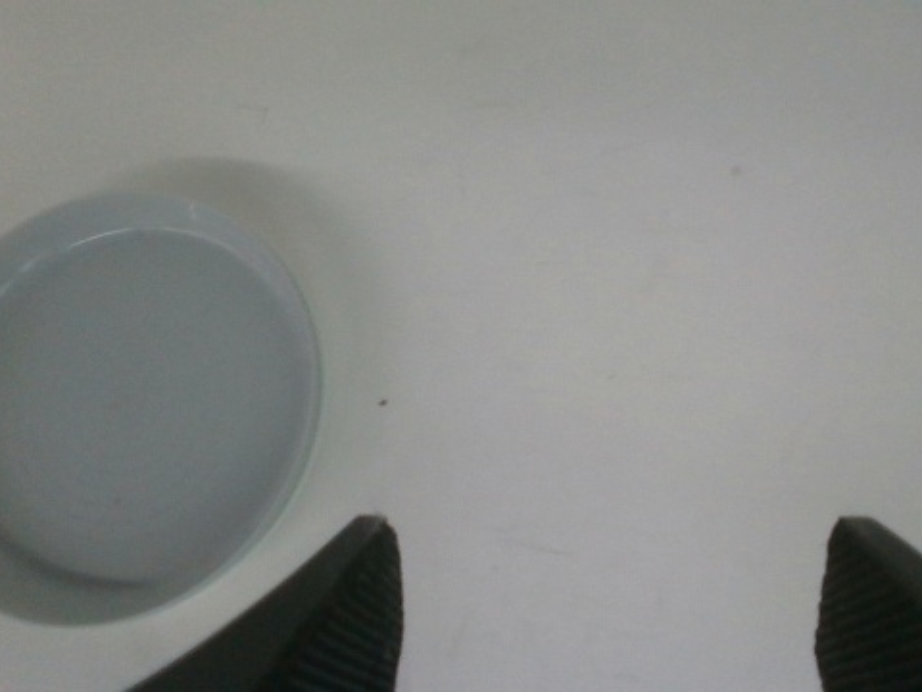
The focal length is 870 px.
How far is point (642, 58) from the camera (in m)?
0.41
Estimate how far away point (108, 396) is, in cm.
39.7
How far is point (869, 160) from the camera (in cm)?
38.3
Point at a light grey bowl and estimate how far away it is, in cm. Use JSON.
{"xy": [135, 366], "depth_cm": 39.9}
